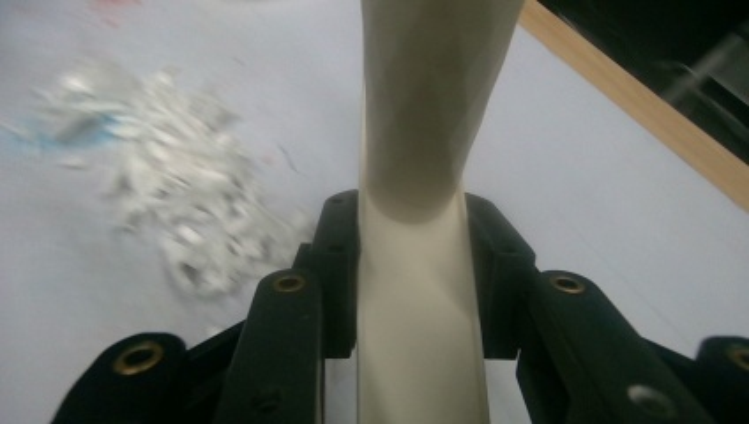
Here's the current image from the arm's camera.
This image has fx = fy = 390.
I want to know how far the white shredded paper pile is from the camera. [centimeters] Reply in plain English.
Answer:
I'd estimate 22.5 cm.
